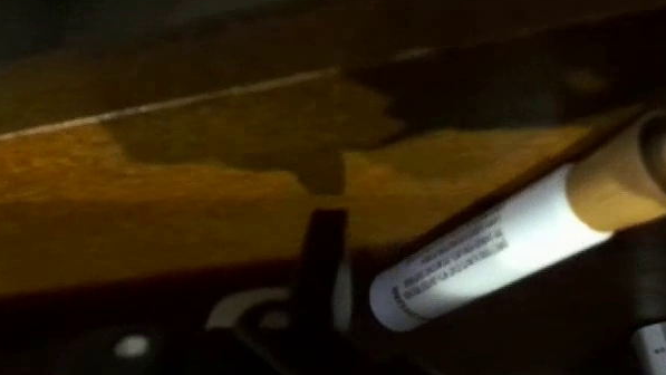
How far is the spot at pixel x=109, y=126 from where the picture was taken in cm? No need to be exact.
14 centimeters
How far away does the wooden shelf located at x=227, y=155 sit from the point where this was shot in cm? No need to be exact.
16 centimeters
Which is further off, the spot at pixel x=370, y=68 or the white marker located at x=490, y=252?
the white marker located at x=490, y=252
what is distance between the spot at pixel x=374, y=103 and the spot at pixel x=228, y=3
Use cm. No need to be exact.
13 centimeters
